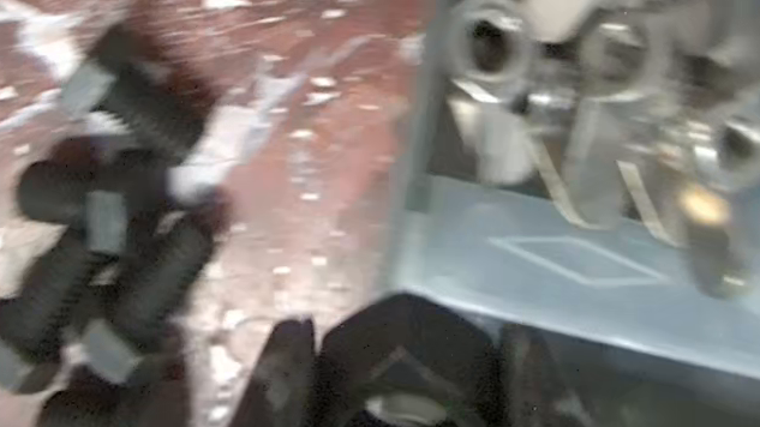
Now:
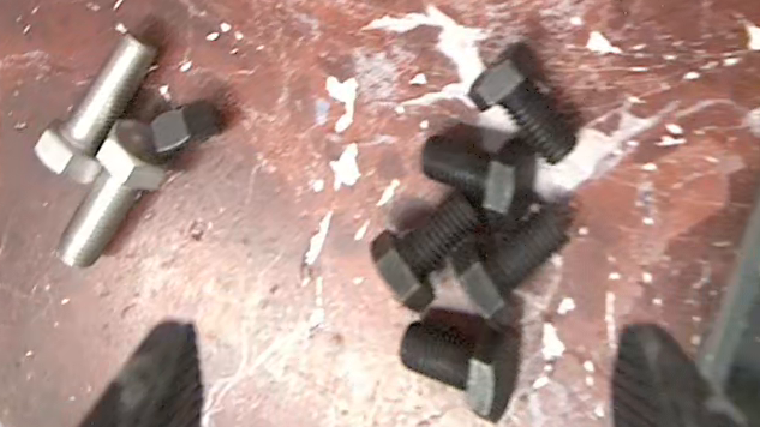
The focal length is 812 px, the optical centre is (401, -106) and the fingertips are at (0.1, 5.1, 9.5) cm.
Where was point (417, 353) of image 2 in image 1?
out of view
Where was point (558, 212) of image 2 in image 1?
[200, 218]
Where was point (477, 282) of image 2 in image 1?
[100, 343]
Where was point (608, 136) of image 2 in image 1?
[248, 108]
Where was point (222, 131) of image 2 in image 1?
out of view
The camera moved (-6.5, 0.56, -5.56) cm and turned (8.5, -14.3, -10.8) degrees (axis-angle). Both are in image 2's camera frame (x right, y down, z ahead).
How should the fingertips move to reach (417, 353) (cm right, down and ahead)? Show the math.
Same point in image 1: out of view, so can't triangulate
Depth by eye ≈ 25.0 cm
Right of the camera ≈ 0.5 cm
Down from the camera ≈ 13.2 cm
Offset = (right, down, depth) - fingertips = (0.5, 13.2, 25.0) - (0.1, 5.1, 9.5) = (0.4, 8.1, 15.5) cm
Between the fingers? no
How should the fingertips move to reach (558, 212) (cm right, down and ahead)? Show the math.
Same point in image 1: (200, 218)
Lens distortion: small
Without the rotation = (200, 218) rotated by (-8.5, 14.3, 10.8) degrees = (329, 324)
Parallax in x = 329 - 558 = -229 px
Pixels from centre = 329 - 401 = -72 px
Depth = (focal length * move right - pixels from centre * move ahead) / parallax = (812 * (-6.5) - (-72) * (-5.56)) / (-229) = (-5278 - 400.32) / (-229) = -5678.32 / (-229) = 24.8 cm
Right of the camera ≈ 4.8 cm
Down from the camera ≈ 9.1 cm
Offset = (right, down, depth) - fingertips = (4.8, 9.1, 24.8) - (0.1, 5.1, 9.5) = (4.7, 4.0, 15.3) cm
Between the fingers? no
